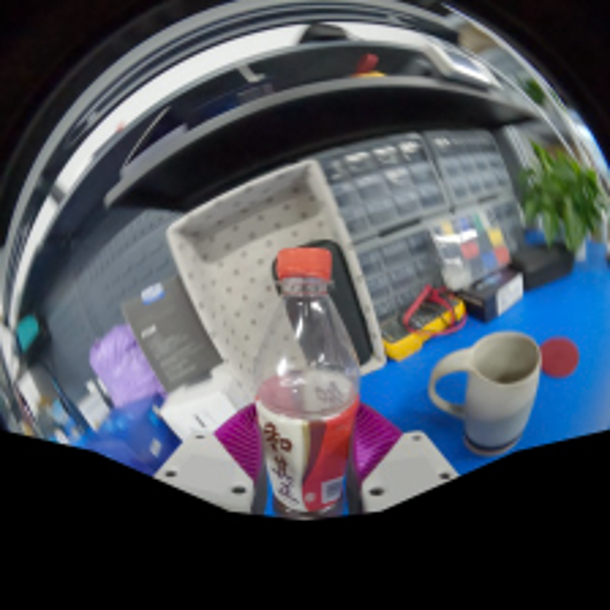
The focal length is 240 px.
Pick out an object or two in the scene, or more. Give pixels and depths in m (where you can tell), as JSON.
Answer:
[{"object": "white crate-like basket", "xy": [260, 260], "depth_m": 0.396}, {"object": "red disc", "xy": [559, 355]}, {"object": "clear plastic bottle", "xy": [306, 382]}, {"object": "beige mug", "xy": [491, 388], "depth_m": 0.127}, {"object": "green plant", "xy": [567, 191]}, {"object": "blue table", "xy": [409, 404], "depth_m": 0.273}]

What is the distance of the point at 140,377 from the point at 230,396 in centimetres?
22.9

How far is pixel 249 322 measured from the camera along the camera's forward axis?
425 mm

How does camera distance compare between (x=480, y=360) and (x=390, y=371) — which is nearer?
(x=480, y=360)

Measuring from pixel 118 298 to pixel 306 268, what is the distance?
0.76 m

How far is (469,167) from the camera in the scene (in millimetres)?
379

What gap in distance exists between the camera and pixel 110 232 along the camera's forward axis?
51.4cm

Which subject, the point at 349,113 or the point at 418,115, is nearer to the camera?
the point at 349,113

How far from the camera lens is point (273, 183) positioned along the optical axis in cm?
31.4

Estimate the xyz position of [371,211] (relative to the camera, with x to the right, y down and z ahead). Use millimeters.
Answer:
(119, -169, 401)

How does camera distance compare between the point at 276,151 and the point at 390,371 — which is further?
the point at 276,151

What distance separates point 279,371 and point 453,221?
17.62 inches

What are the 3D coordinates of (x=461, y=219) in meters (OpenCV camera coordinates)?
(0.308, -0.168, 0.376)

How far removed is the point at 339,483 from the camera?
4.63 inches

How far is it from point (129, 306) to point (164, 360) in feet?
0.39

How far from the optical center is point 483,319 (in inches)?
13.33

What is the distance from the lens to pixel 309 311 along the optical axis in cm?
10.5

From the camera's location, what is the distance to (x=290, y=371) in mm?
98
